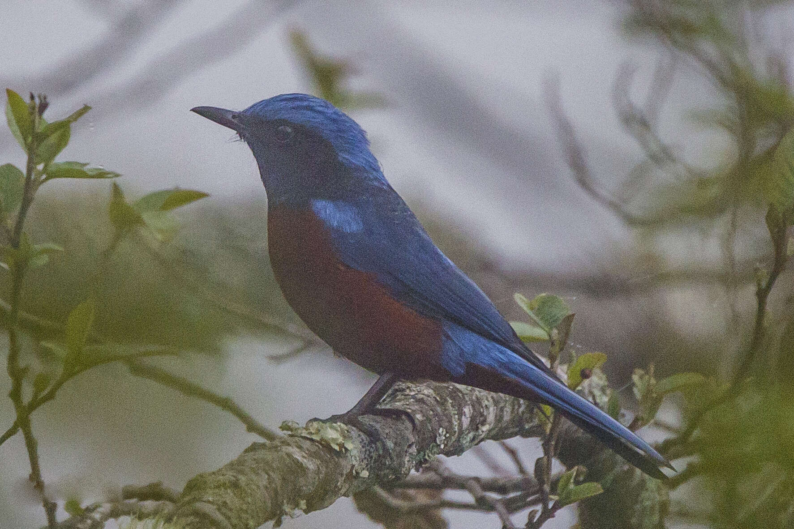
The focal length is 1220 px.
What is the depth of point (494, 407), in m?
0.449
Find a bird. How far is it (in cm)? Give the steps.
Position in the image: (386, 272)
Edges: (191, 109), (660, 478)
Span in pixels = sqrt((660 - 191)^2 + (478 - 109)^2) = 597 px
True span ≈ 20.0 cm
Depth = focal length * true span / span in pixels = 1220 * 20.0 / 597 = 40.9 cm
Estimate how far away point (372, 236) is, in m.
0.415
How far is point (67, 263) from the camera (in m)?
0.501
